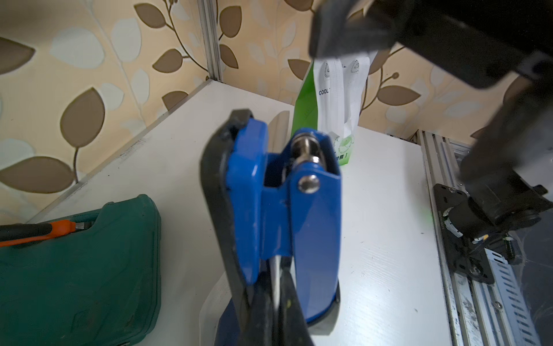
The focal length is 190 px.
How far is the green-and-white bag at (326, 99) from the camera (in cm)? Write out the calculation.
Real size ≈ 12.3 cm
Edge pixels: (299, 93), (360, 108)
Apparent size = √((360 − 299)² + (108 − 93)²) = 63 px
Depth = focal length × real size / apparent size = 190 × 12.3 / 63 = 37.1 cm
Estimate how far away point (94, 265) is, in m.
0.256
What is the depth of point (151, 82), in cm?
50.3
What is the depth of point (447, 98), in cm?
53.1
